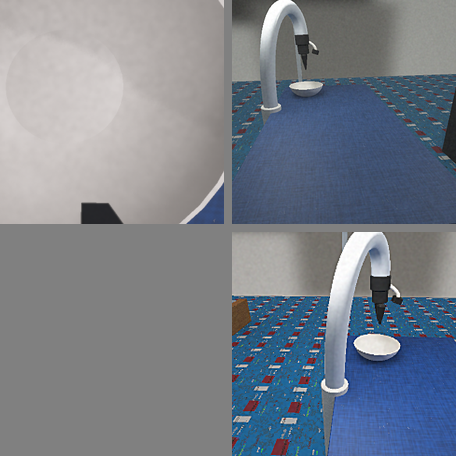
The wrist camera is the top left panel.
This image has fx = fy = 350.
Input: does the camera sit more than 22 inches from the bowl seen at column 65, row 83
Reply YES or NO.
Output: NO
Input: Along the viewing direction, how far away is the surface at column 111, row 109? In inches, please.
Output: The depth is 9.4 inches.
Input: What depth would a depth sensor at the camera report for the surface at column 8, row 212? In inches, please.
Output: Depth: 8.6 inches.
